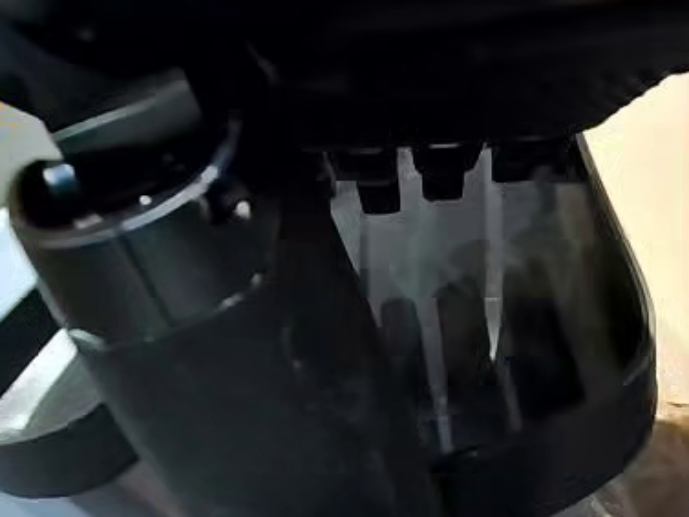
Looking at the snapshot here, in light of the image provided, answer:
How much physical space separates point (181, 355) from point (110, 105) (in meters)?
0.025

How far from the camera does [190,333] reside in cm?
5.7

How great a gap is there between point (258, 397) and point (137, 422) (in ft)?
0.047

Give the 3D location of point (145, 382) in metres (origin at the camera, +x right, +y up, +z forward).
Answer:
(-0.021, -0.013, 0.059)

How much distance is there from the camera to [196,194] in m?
0.054

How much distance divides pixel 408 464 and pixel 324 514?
0.50 inches

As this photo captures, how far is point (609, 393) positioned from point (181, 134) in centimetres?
9.6

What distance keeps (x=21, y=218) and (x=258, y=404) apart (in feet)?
0.097

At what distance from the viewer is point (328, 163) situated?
0.071 meters

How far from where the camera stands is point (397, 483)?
2.67 inches

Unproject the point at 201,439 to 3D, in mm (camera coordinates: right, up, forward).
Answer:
(-16, -21, 61)

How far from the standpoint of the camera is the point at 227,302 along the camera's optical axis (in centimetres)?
5.6

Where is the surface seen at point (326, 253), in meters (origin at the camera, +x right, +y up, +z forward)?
(-0.002, 0.001, 0.063)

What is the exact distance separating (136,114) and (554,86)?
0.040 m

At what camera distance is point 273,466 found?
0.208ft

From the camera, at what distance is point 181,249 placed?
54 millimetres

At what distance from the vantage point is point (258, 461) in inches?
2.47

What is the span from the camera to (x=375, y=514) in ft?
0.222
